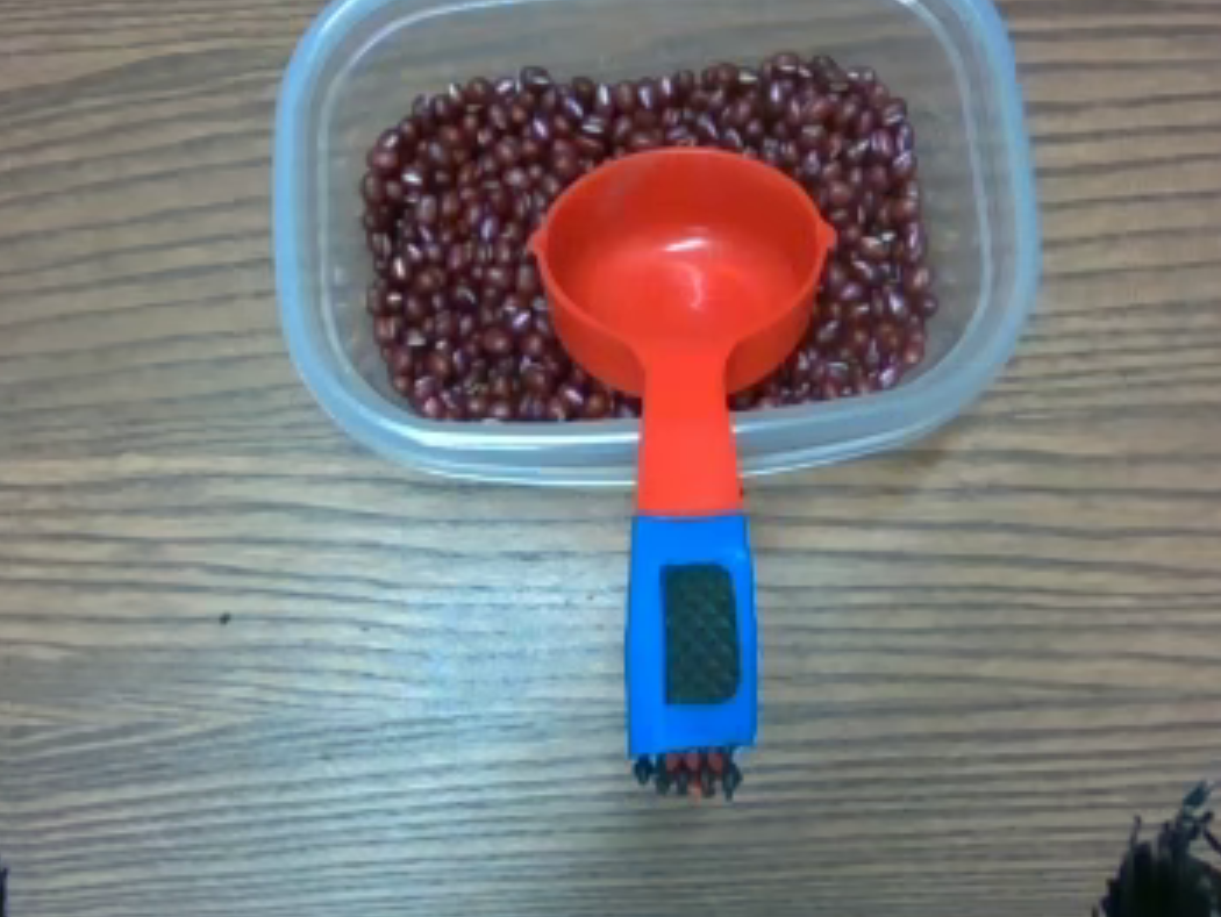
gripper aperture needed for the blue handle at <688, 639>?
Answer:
approx. 22 millimetres
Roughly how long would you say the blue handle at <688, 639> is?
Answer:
approx. 42 millimetres
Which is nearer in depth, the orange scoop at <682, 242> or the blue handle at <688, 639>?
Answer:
the blue handle
